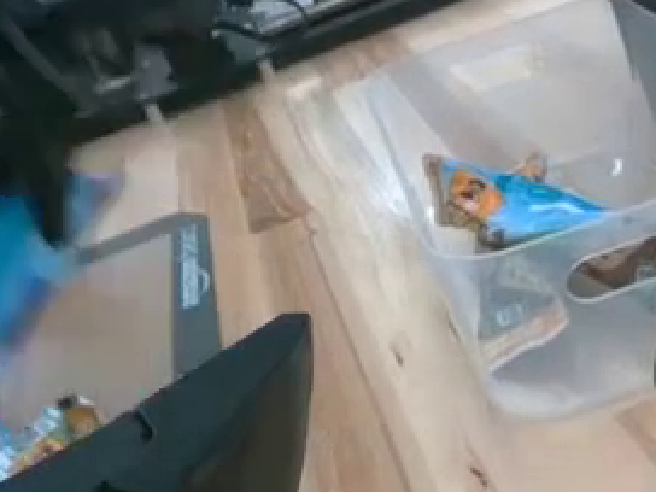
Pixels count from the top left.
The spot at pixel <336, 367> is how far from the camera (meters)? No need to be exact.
0.35 meters
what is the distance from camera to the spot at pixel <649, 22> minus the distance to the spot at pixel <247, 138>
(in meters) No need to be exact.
-0.25 meters
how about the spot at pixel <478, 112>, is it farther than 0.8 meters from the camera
no
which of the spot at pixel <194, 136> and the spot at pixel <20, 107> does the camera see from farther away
the spot at pixel <194, 136>
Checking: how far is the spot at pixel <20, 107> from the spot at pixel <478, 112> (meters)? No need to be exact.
0.29 meters
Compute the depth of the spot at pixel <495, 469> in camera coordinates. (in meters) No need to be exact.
0.27 meters
